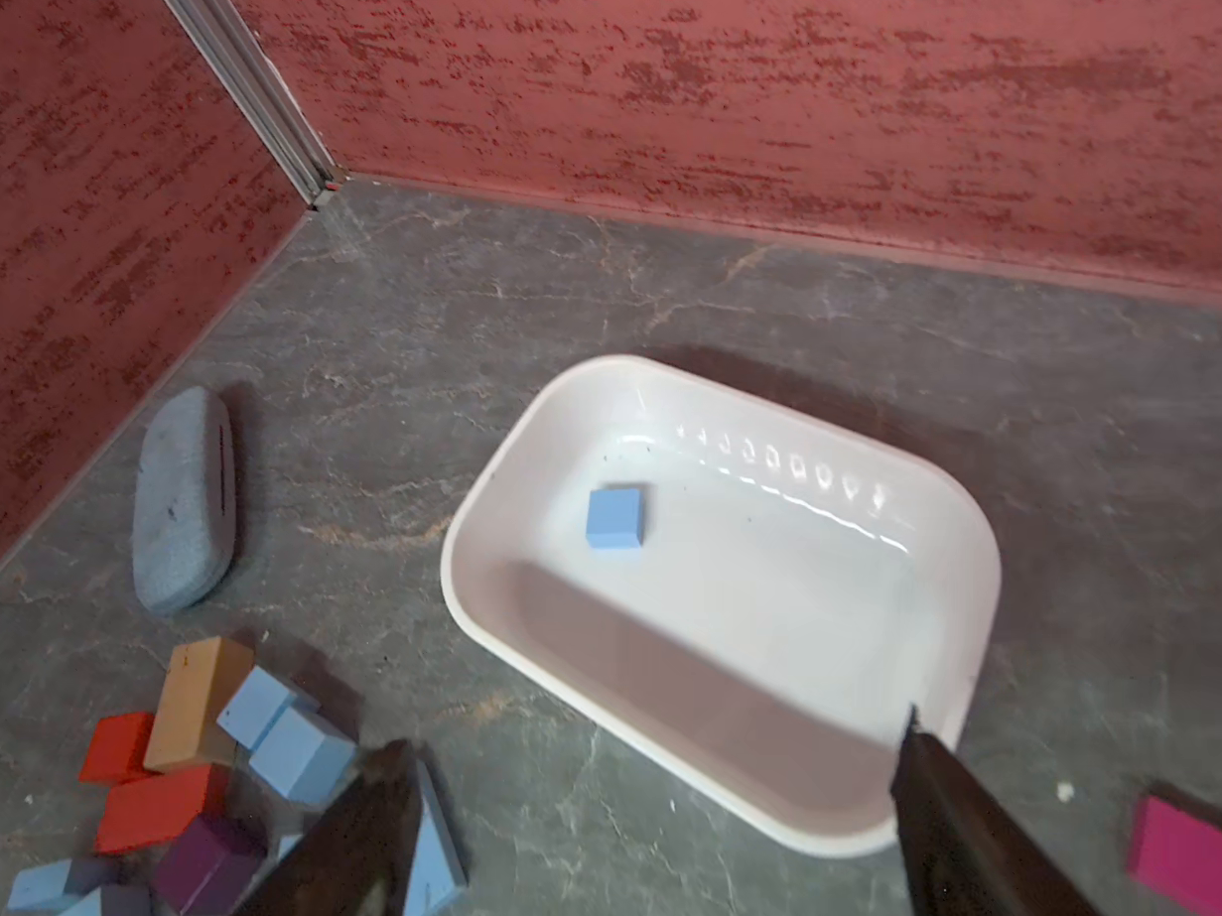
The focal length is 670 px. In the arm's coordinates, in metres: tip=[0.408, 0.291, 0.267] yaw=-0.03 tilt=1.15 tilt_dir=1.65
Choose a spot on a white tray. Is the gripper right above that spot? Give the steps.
White tray: pixel (985, 559)
Going straight down, the gripper lands at: (784, 915)
Error right in the picture ~ 0.103 m
Error up in the picture ~ 0.112 m
Picture right, in the arm's axes = (cos(yaw), sin(yaw)) = (cos(-0.03), sin(-0.03)) = (1.000, -0.030)
Picture up, in the arm's axes = (-sin(yaw), cos(yaw)) = (0.030, 1.000)
Move = error right * picture right + error up * picture up = 0.103 * (1.000, -0.030) + 0.112 * (0.030, 1.000) = (0.106, 0.109) m
New position = tip + move = (0.408, 0.291) + (0.106, 0.109) = (0.514, 0.400) m
Distance to move = sqrt(0.106**2 + 0.109**2) = 0.152 m
Lined up (within 0.02 m)? 0.152 >= 0.02, so no
